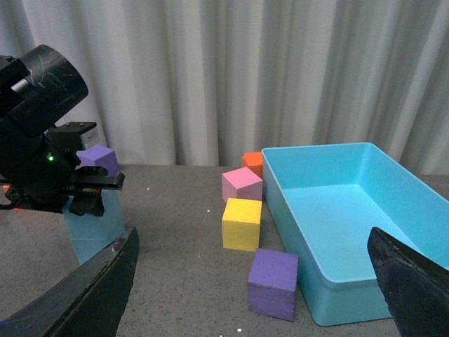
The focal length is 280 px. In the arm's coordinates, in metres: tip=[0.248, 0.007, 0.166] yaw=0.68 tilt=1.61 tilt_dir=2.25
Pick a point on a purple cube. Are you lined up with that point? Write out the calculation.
Purple cube: at (273, 274)
Spot straight below the gripper: below the image
Offset right in the image ≈ 0.047 m
Offset up in the image ≈ 0.171 m
Image right, in the arm's axes = (cos(yaw), sin(yaw)) = (cos(0.68), sin(0.68)) = (0.778, 0.629)
Image up, in the arm's axes = (-sin(yaw), cos(yaw)) = (-0.629, 0.778)
Move = offset right × image right + offset up × image up = 0.047 × (0.778, 0.629) + 0.171 × (-0.629, 0.778) = (-0.071, 0.163) m
New position = tip + move = (0.248, 0.007) + (-0.071, 0.163) = (0.177, 0.170) m
Length of the move = √((-0.071)² + 0.163²) = 0.178 m
Lined up (within 0.02 m)? 0.178 ≥ 0.02, so no
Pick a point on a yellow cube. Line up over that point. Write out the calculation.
Yellow cube: at (240, 221)
Spot straight below the gripper: below the image
Offset right in the image ≈ 0.010 m
Offset up in the image ≈ 0.268 m
Image right, in the arm's axes = (cos(yaw), sin(yaw)) = (cos(0.68), sin(0.68)) = (0.778, 0.629)
Image up, in the arm's axes = (-sin(yaw), cos(yaw)) = (-0.629, 0.778)
Move = offset right × image right + offset up × image up = 0.010 × (0.778, 0.629) + 0.268 × (-0.629, 0.778) = (-0.161, 0.215) m
New position = tip + move = (0.248, 0.007) + (-0.161, 0.215) = (0.087, 0.222) m
Length of the move = √((-0.161)² + 0.215²) = 0.269 m
Lined up before moving (within 0.02 m)? 0.269 ≥ 0.02, so no
